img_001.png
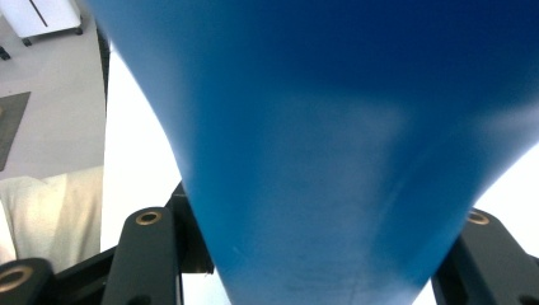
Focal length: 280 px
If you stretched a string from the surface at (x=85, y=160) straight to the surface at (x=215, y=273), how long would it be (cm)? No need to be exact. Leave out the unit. 101
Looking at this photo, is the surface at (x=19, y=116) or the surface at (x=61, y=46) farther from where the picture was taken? surface at (x=61, y=46)
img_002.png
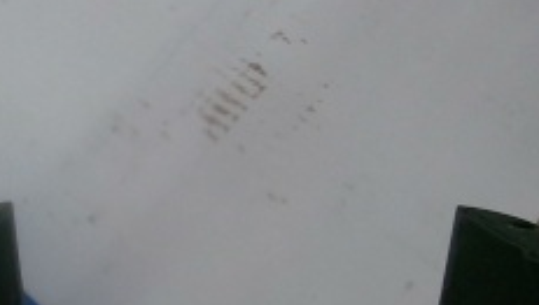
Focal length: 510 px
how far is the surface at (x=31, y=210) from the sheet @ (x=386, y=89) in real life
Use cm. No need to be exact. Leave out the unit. 30
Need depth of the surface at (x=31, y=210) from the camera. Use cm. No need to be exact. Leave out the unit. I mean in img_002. 38
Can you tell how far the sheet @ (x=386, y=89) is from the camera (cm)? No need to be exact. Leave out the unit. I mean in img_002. 43
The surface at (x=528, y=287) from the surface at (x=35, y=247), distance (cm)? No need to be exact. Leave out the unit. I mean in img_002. 37
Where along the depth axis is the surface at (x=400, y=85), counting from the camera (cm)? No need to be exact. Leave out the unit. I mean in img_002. 43
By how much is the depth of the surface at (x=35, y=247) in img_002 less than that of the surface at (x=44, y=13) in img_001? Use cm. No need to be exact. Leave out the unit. 88
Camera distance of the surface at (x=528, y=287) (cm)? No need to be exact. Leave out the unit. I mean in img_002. 8
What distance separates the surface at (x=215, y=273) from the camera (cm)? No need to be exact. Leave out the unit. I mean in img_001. 15
